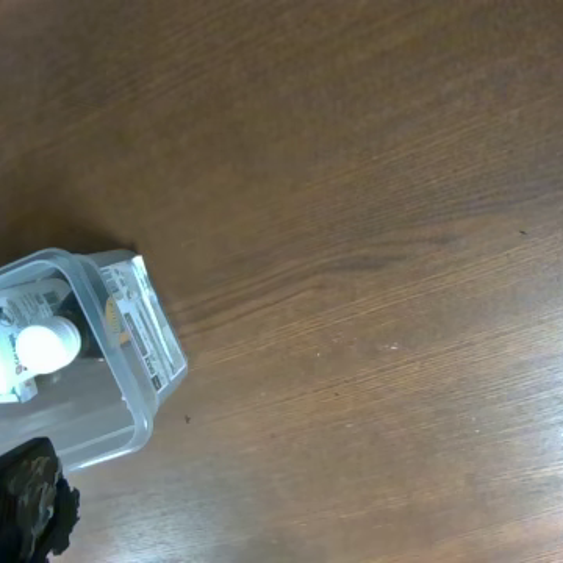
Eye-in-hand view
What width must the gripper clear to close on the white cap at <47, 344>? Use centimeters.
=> I'd say 3.5 cm.
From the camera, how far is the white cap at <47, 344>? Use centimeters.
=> It's about 28.6 cm away.
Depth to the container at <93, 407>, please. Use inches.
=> I'd estimate 16.8 in.
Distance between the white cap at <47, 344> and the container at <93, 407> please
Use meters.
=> Looks like 0.161 m.
